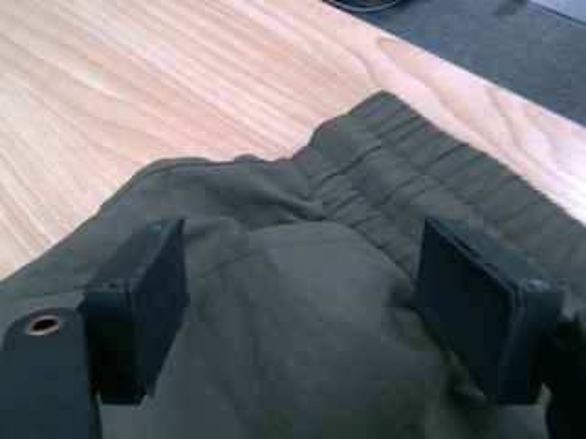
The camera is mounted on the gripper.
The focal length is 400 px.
Distance of the surface at (x=0, y=26) from the lens (mm)?
Around 221 millimeters.

Please tell me the depth of the surface at (x=173, y=26) as seen from the camera. Answer in mm.
Around 209 millimeters.

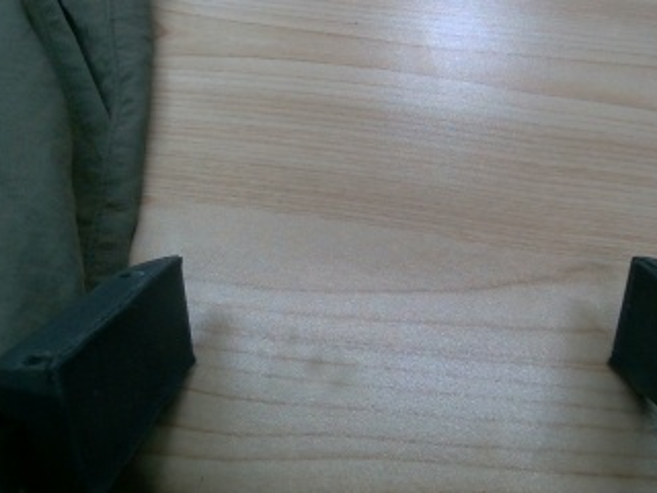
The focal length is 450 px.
Distance of the hem at (x=105, y=124) from the lens (mm)?
Around 126 millimeters.

Please tell me the depth of the surface at (x=278, y=391) as seen from the camera. Answer in mm.
Around 96 millimeters.

